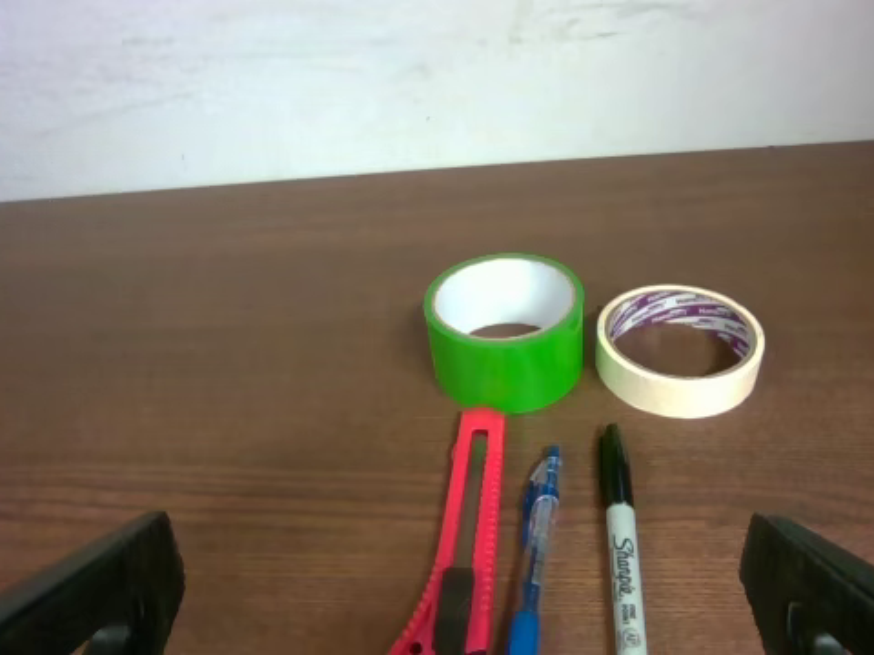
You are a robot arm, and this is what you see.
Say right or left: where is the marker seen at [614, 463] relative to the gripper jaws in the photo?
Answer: right
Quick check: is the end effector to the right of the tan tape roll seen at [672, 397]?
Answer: No
